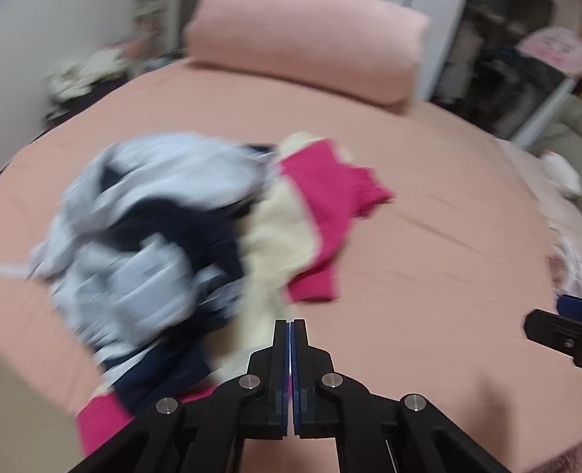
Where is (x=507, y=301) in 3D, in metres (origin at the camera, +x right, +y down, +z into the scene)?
(0.309, 0.084, 0.277)

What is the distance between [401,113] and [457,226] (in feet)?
1.65

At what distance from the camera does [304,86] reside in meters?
0.67

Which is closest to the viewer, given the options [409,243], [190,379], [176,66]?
[190,379]

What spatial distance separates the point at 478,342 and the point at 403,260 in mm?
133

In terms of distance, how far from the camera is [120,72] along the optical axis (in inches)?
47.38

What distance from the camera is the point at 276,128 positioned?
1.432ft

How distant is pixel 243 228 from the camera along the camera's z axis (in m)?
0.20

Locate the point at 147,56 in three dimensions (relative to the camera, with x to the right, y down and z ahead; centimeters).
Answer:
(-103.3, -135.9, 142.1)

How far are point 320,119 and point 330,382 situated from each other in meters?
0.52

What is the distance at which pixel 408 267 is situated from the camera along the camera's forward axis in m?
0.28

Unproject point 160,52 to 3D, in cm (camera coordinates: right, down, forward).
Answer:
(-102.6, -151.3, 158.0)

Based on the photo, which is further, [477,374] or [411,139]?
[411,139]

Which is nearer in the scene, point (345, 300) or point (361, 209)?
point (345, 300)

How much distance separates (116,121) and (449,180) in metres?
0.66

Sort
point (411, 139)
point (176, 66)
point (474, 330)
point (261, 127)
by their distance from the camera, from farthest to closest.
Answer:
1. point (176, 66)
2. point (411, 139)
3. point (261, 127)
4. point (474, 330)

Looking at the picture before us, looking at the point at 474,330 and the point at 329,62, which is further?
the point at 329,62

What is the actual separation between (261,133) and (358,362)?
36.4cm

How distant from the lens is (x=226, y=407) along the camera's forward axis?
0.06 meters

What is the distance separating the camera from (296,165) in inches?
10.90

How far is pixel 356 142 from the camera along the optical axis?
465mm

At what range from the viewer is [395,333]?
21.9cm

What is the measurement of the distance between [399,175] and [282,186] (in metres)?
0.27
